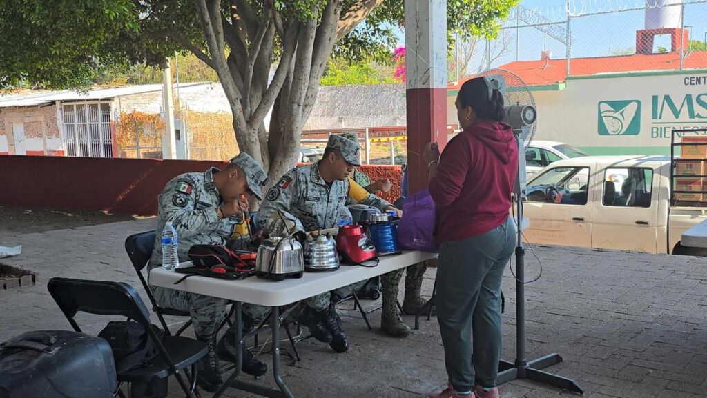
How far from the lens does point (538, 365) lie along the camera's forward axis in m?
4.26

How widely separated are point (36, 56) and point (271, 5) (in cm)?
340

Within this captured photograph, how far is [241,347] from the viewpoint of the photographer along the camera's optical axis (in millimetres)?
3664

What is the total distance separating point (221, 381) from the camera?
405 cm

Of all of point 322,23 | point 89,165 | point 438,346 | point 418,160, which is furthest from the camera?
point 89,165

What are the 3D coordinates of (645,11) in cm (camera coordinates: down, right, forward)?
(-416, 646, 1540)

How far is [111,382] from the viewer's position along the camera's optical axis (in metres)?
2.86

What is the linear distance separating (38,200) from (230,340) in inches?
516

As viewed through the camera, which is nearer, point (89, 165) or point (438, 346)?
point (438, 346)

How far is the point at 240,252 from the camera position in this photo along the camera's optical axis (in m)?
3.90

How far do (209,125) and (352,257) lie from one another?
23.4m

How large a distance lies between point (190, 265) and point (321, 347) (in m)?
1.37

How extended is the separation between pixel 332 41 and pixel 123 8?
295 cm

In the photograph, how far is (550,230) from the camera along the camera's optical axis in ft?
28.0

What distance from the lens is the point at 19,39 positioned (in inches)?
367

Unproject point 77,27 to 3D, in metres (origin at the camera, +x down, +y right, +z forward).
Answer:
(-2.09, -3.37, 8.50)

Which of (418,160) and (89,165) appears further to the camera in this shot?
(89,165)

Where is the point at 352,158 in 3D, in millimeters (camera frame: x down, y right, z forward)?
(-265, -7, 4527)

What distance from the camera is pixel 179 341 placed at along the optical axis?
3.43 meters

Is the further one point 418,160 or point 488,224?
point 418,160

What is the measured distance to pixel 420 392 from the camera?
4.01 metres

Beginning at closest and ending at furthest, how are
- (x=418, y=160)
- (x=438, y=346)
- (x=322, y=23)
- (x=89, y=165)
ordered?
1. (x=438, y=346)
2. (x=418, y=160)
3. (x=322, y=23)
4. (x=89, y=165)

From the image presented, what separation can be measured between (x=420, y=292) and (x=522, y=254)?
63.8 inches
